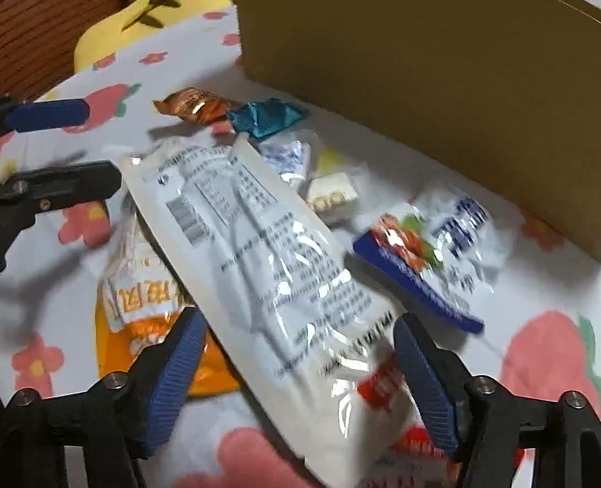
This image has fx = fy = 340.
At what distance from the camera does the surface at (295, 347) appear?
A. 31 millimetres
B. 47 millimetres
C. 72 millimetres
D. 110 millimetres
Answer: D
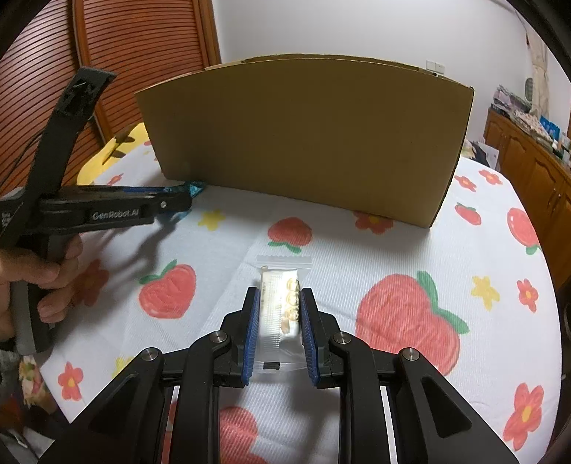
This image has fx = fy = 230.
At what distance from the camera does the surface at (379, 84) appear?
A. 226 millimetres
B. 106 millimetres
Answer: B
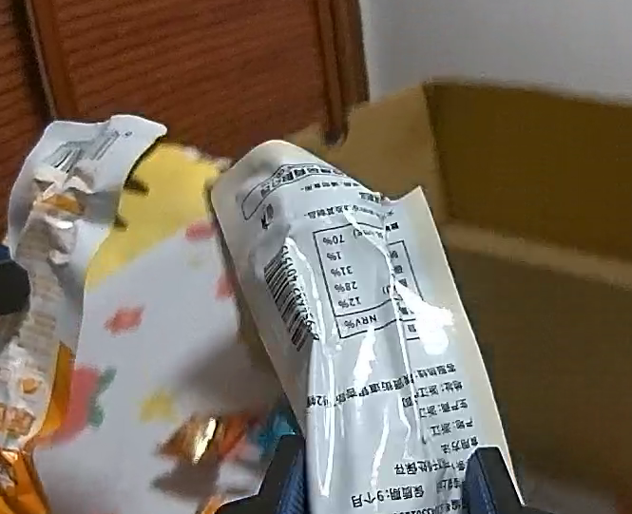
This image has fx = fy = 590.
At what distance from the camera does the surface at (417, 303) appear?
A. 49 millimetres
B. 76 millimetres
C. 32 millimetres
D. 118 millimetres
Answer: D
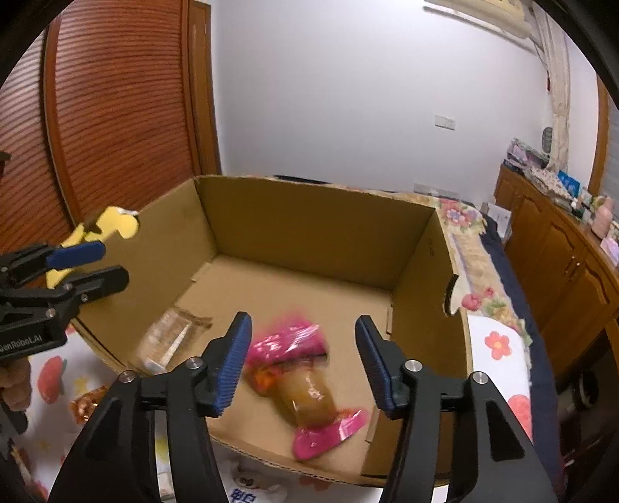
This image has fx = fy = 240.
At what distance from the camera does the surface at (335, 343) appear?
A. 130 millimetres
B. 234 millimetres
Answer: B
